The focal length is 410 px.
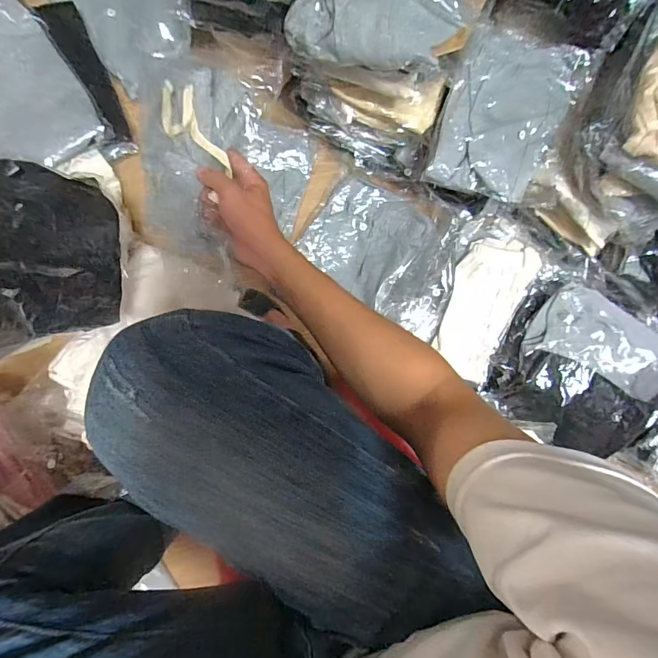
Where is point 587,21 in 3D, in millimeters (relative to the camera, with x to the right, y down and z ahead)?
(353, -420, 558)

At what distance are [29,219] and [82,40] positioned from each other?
46.7 cm

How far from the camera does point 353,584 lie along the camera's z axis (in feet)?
0.96

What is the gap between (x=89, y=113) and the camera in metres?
0.63

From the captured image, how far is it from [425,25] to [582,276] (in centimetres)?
47.6

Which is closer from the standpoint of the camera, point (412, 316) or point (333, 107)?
point (333, 107)

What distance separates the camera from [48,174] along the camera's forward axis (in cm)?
40.3

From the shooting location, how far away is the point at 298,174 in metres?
0.73

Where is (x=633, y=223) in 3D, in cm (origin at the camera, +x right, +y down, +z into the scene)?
(45.3, -15.7, 60.8)

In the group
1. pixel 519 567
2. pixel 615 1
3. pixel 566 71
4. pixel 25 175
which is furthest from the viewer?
pixel 566 71

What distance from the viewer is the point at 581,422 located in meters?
0.68

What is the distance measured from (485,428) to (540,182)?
457mm

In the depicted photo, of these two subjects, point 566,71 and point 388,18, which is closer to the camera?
point 388,18

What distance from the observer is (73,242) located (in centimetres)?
44.8

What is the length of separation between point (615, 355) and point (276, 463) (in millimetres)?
635

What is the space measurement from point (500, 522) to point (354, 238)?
57.8 cm

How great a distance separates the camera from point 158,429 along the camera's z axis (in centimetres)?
24.8

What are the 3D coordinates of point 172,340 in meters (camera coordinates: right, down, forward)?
(-0.103, 0.008, 0.270)

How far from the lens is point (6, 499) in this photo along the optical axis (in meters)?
0.55

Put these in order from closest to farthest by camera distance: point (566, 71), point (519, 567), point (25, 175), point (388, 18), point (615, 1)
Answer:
1. point (519, 567)
2. point (25, 175)
3. point (388, 18)
4. point (615, 1)
5. point (566, 71)

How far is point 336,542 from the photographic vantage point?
11.25 inches

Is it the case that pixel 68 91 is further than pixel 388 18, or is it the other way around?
pixel 68 91

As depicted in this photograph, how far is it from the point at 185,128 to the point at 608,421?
0.77m
